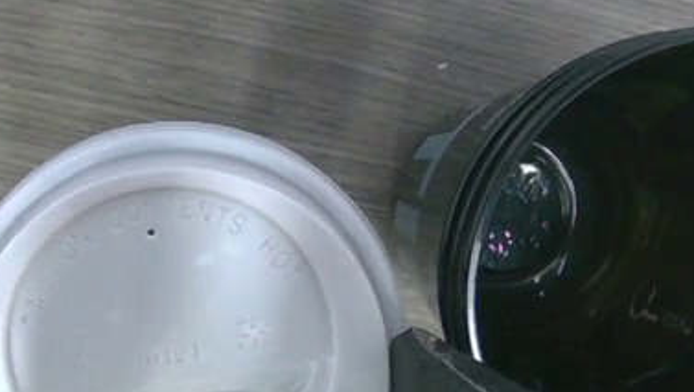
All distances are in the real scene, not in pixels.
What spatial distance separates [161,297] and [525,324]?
12.9cm

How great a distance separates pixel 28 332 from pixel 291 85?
0.421 ft

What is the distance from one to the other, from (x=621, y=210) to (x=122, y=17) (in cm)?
14.7

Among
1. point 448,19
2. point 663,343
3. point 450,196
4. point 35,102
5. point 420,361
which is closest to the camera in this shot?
point 420,361

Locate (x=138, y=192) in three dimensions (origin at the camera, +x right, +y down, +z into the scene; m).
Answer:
(-0.036, -0.001, 0.133)

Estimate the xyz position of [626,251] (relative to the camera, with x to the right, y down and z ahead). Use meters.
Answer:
(0.071, 0.015, 0.225)

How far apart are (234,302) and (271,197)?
0.019 metres

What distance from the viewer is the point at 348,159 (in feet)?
0.809

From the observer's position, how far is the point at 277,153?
0.454ft

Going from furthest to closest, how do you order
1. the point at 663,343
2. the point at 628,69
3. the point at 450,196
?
the point at 663,343
the point at 628,69
the point at 450,196

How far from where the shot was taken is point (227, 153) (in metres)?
0.136

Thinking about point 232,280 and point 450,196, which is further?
point 450,196

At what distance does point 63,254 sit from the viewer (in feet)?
0.432

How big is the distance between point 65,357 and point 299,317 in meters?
0.042

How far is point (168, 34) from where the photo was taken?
0.759 ft

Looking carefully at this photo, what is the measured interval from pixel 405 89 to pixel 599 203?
6.2 centimetres

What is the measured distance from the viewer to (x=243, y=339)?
13.8cm

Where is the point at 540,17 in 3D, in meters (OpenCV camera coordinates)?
(0.055, -0.052, 0.253)

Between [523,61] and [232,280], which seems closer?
[232,280]

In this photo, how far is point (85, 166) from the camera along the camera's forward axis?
0.437 ft

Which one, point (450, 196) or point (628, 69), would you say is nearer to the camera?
point (450, 196)

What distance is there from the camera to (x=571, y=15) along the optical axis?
10.04 inches

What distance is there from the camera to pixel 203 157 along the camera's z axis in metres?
0.134
